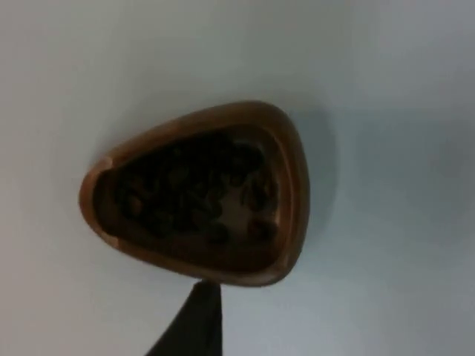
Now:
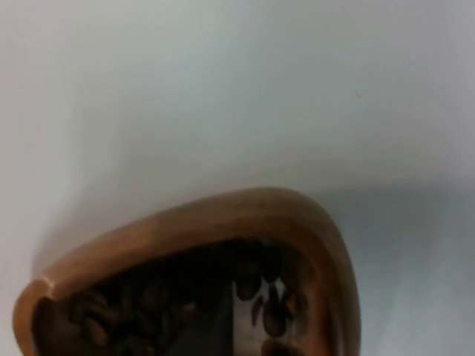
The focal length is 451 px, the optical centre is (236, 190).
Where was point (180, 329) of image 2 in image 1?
[192, 205]
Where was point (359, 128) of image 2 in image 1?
[311, 71]
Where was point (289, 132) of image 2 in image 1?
[266, 73]
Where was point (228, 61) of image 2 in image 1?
[226, 26]
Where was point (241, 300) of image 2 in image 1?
[233, 186]
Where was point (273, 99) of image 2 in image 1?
[255, 51]
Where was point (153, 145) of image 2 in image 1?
[175, 82]
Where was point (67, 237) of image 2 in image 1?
[115, 146]
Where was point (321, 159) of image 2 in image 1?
[287, 91]
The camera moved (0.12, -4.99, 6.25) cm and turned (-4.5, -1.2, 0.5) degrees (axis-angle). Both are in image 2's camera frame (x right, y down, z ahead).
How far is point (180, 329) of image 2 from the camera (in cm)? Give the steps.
Match in image 1: (192, 205)
Lens distortion: small
With the camera's turn undone = (192, 205) rotated by (4.5, 1.2, -0.5) degrees = (201, 170)
Disparity in y = 170 - 329 = -159 px
Pixels from centre = 170 - 190 = -20 px
Depth = (focal length * move down - pixels from centre * move ahead) / disparity = (451 * (-4.99) - (-20) * 6.25) / (-159) = (-2250.49 - (-125)) / (-159) = -2125.49 / (-159) = 13.4 cm
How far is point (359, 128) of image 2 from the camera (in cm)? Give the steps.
Match in image 1: (311, 71)
Lens distortion: small
With the camera's turn undone = (311, 71) rotated by (4.5, 1.2, -0.5) degrees = (321, 31)
Disparity in y = 31 - 128 = -97 px
Pixels from centre = 31 - 190 = -159 px
Depth = (focal length * move down - pixels from centre * move ahead) / disparity = (451 * (-4.99) - (-159) * 6.25) / (-97) = (-2250.49 - (-993.75)) / (-97) = -1256.74 / (-97) = 13.0 cm
